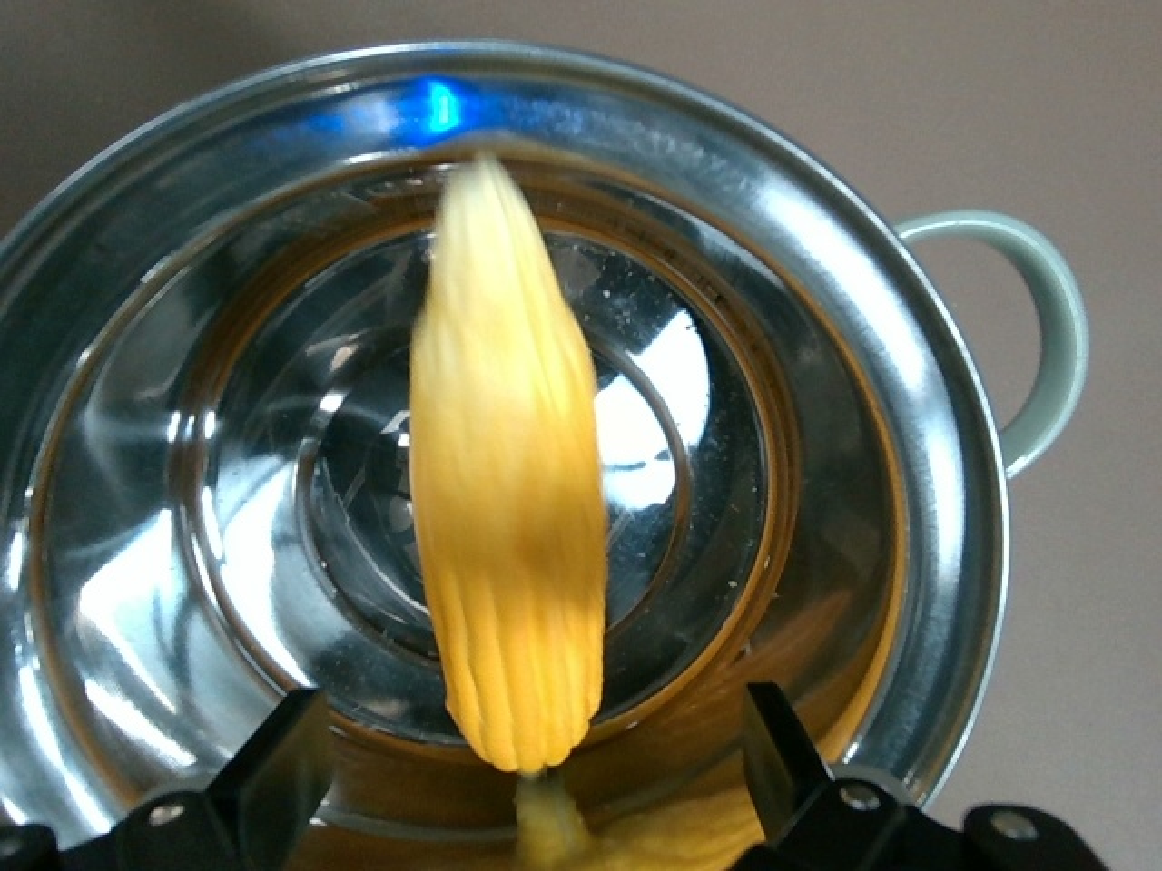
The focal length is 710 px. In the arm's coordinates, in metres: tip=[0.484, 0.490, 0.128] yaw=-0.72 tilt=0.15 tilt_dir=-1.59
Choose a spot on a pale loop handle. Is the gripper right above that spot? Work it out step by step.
Pale loop handle: pixel (1055, 394)
Where the gripper would land: (538, 680)
Offset right in the image ≈ 0.125 m
Offset up in the image ≈ 0.066 m
Image right, in the arm's axes = (cos(yaw), sin(yaw)) = (cos(-0.72), sin(-0.72)) = (0.752, -0.659)
Image up, in the arm's axes = (-sin(yaw), cos(yaw)) = (0.659, 0.752)
Move = offset right * image right + offset up * image up = 0.125 * (0.752, -0.659) + 0.066 * (0.659, 0.752) = (0.137, -0.033) m
Target = tip + move = (0.484, 0.490) + (0.137, -0.033) = (0.621, 0.457) m
Distance to move = sqrt(0.137^2 + (-0.033)^2) = 0.141 m
Lined up (within 0.02 m)? 0.141 >= 0.02, so no
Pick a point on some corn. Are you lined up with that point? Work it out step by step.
Corn: pixel (505, 467)
Where the gripper would land: (538, 680)
Offset right in the image ≈ -0.006 m
Offset up in the image ≈ 0.054 m
Image right, in the arm's axes = (cos(yaw), sin(yaw)) = (cos(-0.72), sin(-0.72)) = (0.752, -0.659)
Image up, in the arm's axes = (-sin(yaw), cos(yaw)) = (0.659, 0.752)
Move = offset right * image right + offset up * image up = -0.006 * (0.752, -0.659) + 0.054 * (0.659, 0.752) = (0.031, 0.045) m
Target = tip + move = (0.484, 0.490) + (0.031, 0.045) = (0.515, 0.535) m
Distance to move = sqrt(0.031^2 + 0.045^2) = 0.055 m
Lined up (within 0.02 m)? 0.055 >= 0.02, so no
